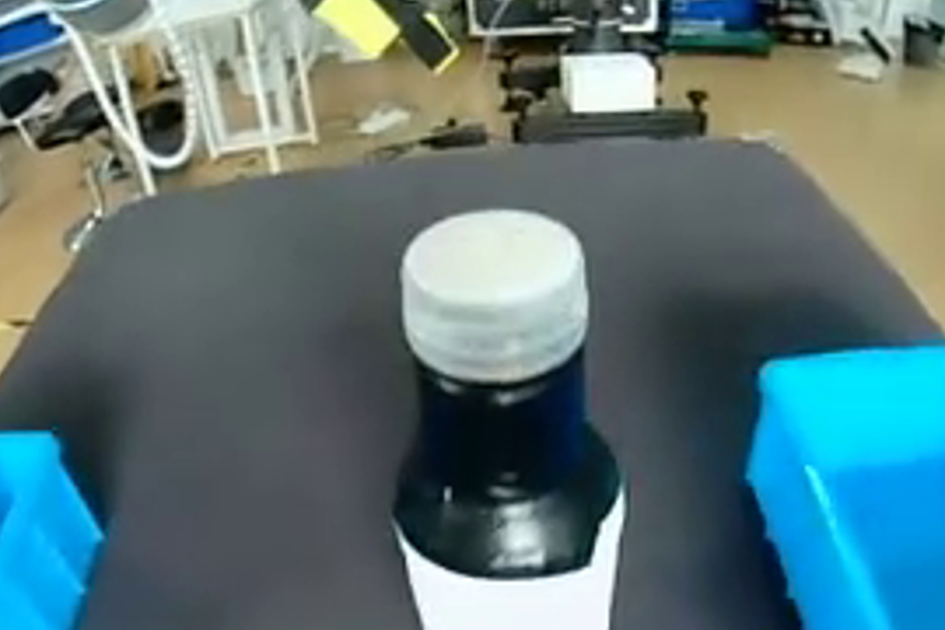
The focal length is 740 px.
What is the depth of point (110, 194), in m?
2.47
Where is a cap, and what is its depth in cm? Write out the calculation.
Location: (498, 274)
Edges: (404, 297), (586, 297)
Span in the image = 586 - 404 = 182 px
Actual span ~ 3.8 cm
Distance = focal length * actual span / span in the image = 740 * 3.8 / 182 = 15.5 cm
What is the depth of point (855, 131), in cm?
262.3
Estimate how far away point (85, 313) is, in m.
0.52
